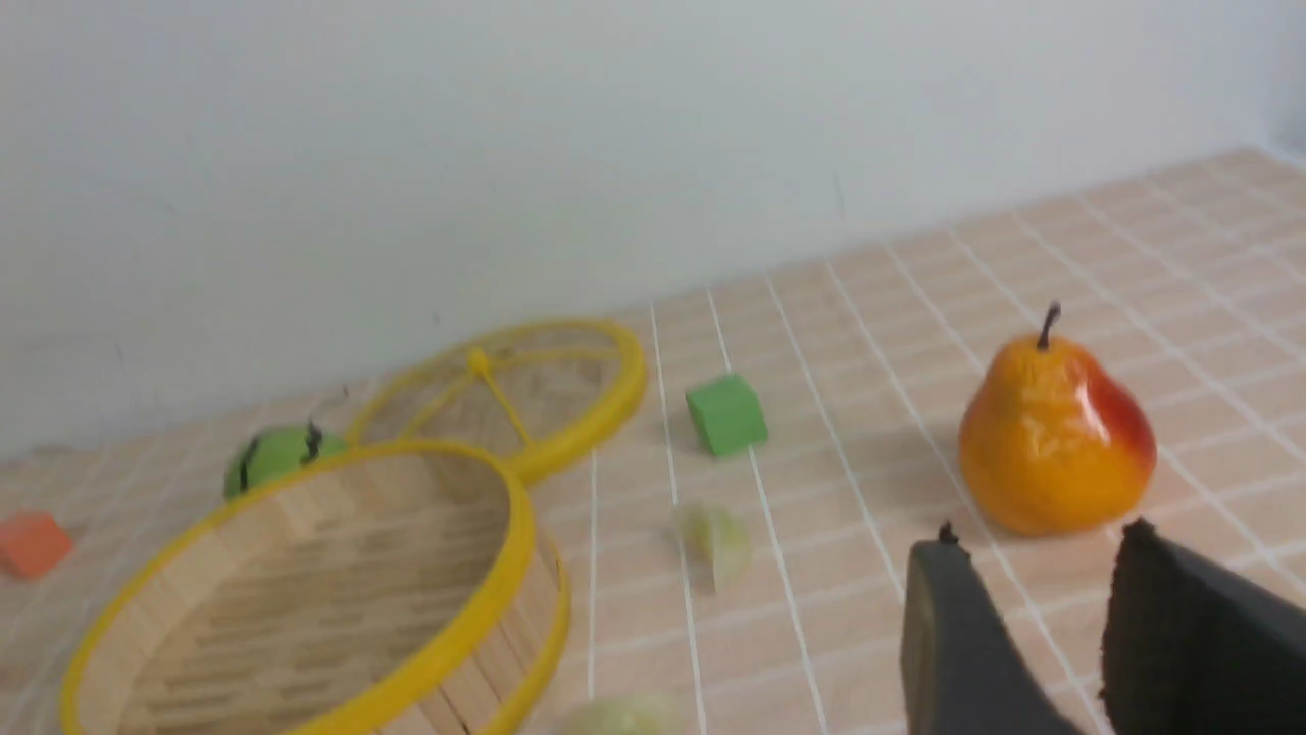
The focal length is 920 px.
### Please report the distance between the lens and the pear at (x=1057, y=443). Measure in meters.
0.393 m.

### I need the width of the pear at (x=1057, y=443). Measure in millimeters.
80 mm.

